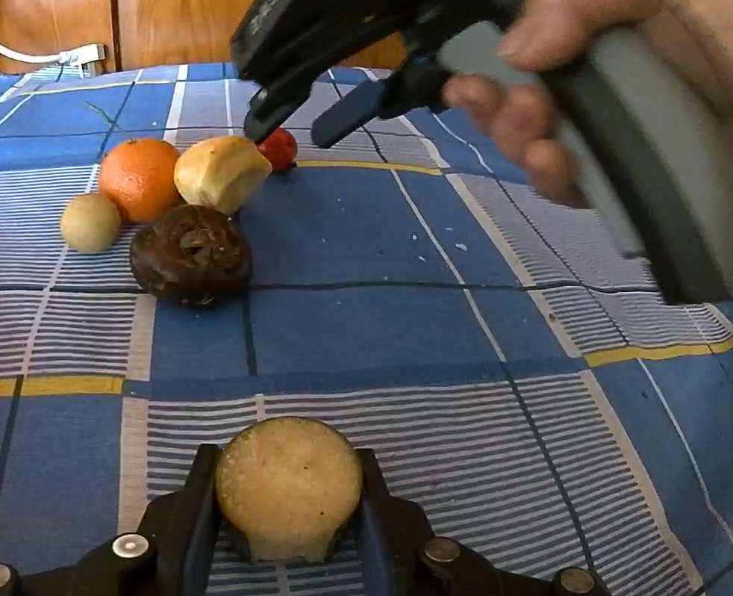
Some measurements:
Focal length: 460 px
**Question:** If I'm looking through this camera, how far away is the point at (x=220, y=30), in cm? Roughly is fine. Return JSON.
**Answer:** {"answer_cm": 39}

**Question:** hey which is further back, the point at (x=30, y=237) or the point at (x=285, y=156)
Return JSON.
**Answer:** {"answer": "point at (x=285, y=156)"}

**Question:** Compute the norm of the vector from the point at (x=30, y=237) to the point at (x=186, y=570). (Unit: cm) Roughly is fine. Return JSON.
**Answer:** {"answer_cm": 17}

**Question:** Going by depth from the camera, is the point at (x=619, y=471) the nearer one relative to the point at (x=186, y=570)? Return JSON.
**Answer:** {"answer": false}

